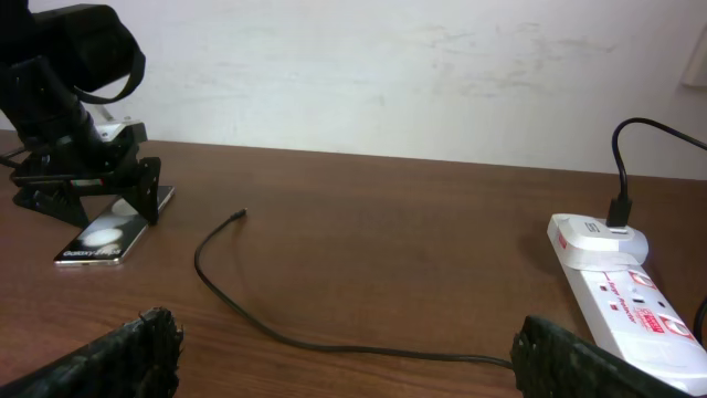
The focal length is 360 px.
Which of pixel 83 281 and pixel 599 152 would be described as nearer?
pixel 83 281

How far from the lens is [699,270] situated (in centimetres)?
36.8

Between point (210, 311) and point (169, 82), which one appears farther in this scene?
point (169, 82)

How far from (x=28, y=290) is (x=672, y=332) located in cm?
56.5

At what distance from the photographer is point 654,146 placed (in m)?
0.542

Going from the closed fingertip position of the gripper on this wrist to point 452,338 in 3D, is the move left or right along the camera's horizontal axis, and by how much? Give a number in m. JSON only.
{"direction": "right", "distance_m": 0.085}

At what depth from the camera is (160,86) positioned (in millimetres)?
655

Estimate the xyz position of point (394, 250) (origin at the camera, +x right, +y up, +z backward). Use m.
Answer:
(0.050, -0.059, -0.402)

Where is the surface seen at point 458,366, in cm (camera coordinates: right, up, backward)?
(8.4, -13.0, -27.4)

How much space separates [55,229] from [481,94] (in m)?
0.614

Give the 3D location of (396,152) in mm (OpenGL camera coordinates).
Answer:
(80, 80, -628)

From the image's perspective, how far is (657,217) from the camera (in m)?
0.457

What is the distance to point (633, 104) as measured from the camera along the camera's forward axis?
0.521 metres

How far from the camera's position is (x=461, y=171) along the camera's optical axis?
22.91 inches

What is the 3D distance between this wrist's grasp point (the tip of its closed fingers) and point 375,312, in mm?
239

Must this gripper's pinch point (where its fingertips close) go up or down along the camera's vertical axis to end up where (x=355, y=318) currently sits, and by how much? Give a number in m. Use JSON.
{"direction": "down", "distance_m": 0.072}

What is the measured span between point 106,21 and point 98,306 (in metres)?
0.268

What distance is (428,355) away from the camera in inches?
11.15

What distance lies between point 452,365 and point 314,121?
0.464 meters

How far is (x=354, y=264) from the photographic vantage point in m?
0.381

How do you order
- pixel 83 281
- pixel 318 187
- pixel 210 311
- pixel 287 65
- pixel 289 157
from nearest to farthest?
pixel 210 311
pixel 83 281
pixel 318 187
pixel 287 65
pixel 289 157

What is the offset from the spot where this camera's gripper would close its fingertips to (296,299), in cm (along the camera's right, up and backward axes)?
(-5.0, -6.0, -24.2)

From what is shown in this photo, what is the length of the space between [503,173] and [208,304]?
0.472 metres

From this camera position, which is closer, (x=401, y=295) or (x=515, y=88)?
(x=401, y=295)

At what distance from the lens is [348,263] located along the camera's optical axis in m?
0.383

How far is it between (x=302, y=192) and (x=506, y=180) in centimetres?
31.4

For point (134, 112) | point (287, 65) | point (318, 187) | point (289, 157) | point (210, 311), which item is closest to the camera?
point (210, 311)
